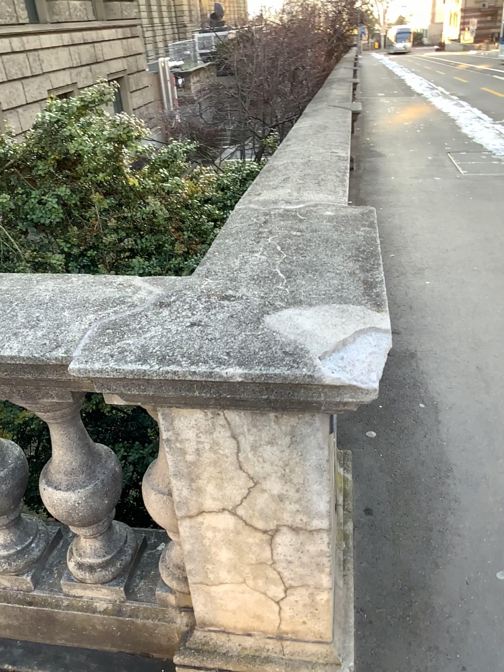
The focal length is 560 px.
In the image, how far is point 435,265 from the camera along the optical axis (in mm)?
4082

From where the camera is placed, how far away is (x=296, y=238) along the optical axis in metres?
1.37

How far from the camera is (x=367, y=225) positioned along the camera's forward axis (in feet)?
4.68

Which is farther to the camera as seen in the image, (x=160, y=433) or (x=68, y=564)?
(x=68, y=564)

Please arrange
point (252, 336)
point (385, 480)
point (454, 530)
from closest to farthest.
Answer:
point (252, 336), point (454, 530), point (385, 480)

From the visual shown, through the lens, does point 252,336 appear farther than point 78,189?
No

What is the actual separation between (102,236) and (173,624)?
183 centimetres

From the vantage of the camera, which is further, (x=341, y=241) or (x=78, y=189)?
(x=78, y=189)

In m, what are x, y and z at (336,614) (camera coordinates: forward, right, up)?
(1.43, 0.22, -0.73)

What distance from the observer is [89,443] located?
1369 millimetres

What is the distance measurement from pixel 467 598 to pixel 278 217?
49.5 inches

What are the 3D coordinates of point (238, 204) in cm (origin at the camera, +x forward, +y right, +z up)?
(169, -4, 38)

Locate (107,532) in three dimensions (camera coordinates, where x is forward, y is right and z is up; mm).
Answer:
(1498, -387, -551)

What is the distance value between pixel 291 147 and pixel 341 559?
183 cm

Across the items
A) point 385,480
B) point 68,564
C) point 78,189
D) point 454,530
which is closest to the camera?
point 68,564

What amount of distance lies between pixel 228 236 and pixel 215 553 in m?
0.78

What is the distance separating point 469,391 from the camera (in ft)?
8.59

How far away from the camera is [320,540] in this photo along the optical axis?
47.8 inches

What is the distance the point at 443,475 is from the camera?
2.13 m

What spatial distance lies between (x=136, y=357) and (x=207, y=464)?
1.11ft

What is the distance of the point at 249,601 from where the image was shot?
1354 mm

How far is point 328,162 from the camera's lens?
219cm

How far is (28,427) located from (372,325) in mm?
1990
